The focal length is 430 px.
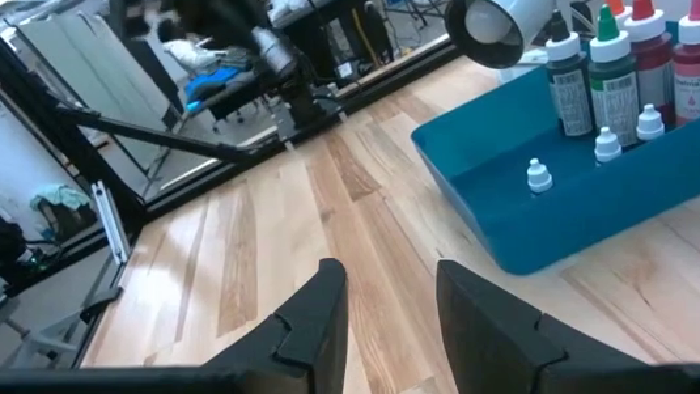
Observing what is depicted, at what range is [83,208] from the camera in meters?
3.999

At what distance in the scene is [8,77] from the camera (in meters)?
0.625

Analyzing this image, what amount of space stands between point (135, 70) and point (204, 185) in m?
4.317

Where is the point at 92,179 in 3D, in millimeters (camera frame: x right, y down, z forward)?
(-437, -29, 715)

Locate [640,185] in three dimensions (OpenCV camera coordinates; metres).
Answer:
(0.194, -0.008, 0.280)

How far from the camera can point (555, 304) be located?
27.9cm

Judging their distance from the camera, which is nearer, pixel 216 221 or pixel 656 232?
pixel 656 232

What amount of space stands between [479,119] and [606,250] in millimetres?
186

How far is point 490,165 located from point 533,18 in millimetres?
187

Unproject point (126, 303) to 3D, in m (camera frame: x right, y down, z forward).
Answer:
(-0.295, 0.140, 0.554)

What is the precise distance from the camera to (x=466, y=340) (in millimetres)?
84

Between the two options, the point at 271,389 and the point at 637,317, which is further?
the point at 637,317

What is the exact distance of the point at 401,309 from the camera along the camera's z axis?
0.336 meters

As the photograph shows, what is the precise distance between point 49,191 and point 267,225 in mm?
4214

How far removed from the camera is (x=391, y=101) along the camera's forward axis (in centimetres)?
72.9

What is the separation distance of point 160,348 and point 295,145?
1.385ft

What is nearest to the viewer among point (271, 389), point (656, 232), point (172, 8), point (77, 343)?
point (271, 389)

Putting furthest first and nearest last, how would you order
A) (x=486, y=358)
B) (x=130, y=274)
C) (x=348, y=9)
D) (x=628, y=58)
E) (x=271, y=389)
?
1. (x=348, y=9)
2. (x=130, y=274)
3. (x=628, y=58)
4. (x=486, y=358)
5. (x=271, y=389)

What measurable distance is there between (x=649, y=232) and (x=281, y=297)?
313 millimetres

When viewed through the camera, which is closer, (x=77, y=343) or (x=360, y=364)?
(x=360, y=364)

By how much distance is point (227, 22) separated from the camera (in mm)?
387

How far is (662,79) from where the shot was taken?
33.9cm

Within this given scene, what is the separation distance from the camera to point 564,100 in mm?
393
